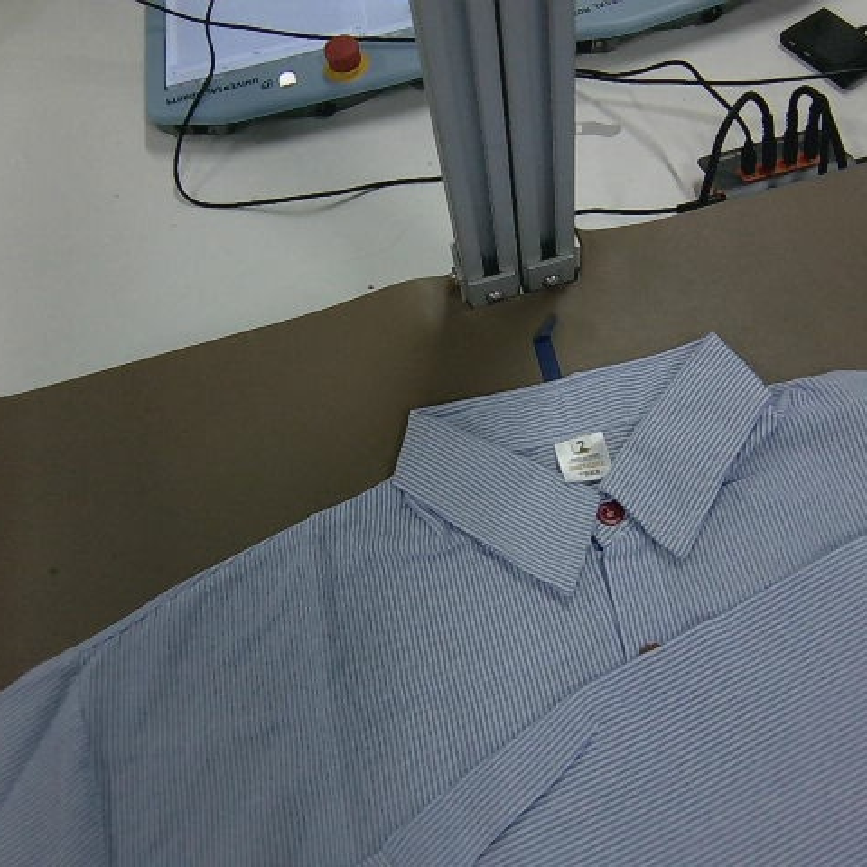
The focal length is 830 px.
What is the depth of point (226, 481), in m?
0.441
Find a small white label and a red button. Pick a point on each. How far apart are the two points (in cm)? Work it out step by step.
Small white label: pixel (584, 459), depth: about 42.2 cm
Red button: pixel (613, 513), depth: about 40.6 cm
Gap across the image: about 2.8 cm
Depth gap = 42.2 - 40.6 = 1.6 cm
Total distance = sqrt(gap across the image^2 + depth gap^2) = sqrt(2.8^2 + 1.6^2) = 3.2 cm
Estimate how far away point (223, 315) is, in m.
0.627
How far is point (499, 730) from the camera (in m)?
0.369
